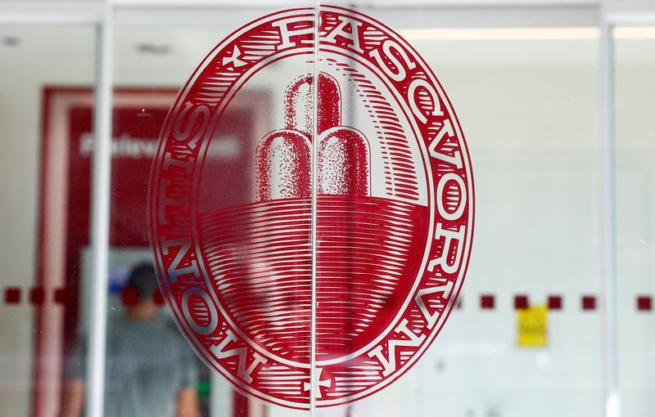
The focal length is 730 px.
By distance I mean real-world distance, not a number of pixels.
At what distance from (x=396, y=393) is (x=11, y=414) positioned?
60.6 inches

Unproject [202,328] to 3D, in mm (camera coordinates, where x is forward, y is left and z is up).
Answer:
(2787, 477, -458)

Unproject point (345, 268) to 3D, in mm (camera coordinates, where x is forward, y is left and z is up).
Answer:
(2812, -68, -232)

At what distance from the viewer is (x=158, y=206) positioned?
9.30ft

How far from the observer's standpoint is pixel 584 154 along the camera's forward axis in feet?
9.38

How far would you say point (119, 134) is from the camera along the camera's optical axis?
2.88m

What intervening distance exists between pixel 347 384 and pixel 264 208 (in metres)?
0.75

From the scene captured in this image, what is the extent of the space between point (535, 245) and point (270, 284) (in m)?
1.04

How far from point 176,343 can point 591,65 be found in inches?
76.9

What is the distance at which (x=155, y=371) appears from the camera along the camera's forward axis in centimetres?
285

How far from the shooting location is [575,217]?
284 centimetres

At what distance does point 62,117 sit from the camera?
117 inches

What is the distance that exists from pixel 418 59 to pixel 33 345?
1.90 metres

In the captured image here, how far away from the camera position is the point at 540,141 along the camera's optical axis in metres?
2.86

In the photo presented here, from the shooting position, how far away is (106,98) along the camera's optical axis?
9.57 ft

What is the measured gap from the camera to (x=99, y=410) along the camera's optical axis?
2.87 m

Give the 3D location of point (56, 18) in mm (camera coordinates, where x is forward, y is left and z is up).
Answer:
(2971, 1105, 775)

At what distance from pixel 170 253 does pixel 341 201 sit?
687 mm
